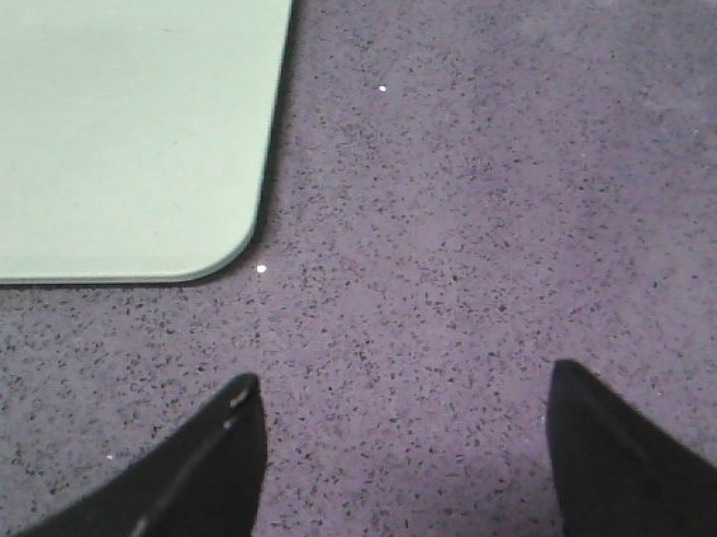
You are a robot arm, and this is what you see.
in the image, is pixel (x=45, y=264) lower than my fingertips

No.

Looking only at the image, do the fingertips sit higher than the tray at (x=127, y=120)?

No.

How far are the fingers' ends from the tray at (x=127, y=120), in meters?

0.313 meters.

